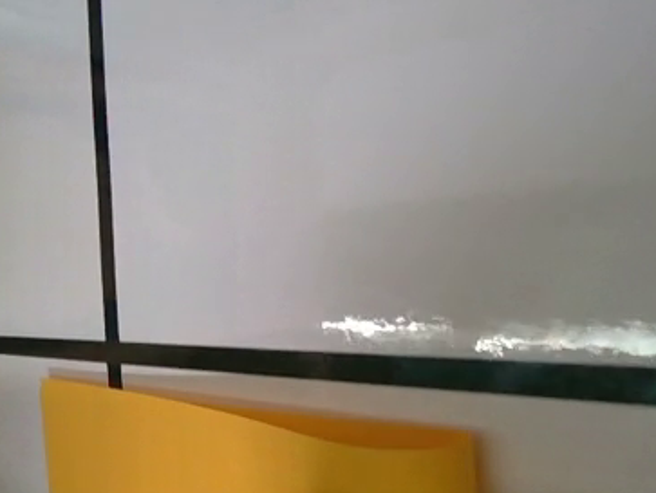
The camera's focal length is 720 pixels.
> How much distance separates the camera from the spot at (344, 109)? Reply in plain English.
The distance between the lens and the spot at (344, 109) is 0.094 meters.
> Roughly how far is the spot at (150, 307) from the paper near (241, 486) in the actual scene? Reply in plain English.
The vector from the spot at (150, 307) to the paper near (241, 486) has a length of 0.033 meters.
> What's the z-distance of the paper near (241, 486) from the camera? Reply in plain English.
The paper near (241, 486) is at a depth of 0.104 meters.
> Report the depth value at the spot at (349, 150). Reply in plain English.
The distance from the camera to the spot at (349, 150) is 0.093 meters.
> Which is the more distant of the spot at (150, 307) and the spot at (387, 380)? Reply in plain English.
Of the spot at (150, 307) and the spot at (387, 380), the camera is farther from the spot at (150, 307).
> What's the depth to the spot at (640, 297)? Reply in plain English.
As far as I can tell, the spot at (640, 297) is 0.072 meters from the camera.
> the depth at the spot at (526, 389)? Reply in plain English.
Seen from the camera, the spot at (526, 389) lies at a depth of 0.079 meters.
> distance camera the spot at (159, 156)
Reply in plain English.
From where the picture was taken, the spot at (159, 156) is about 0.115 meters away.
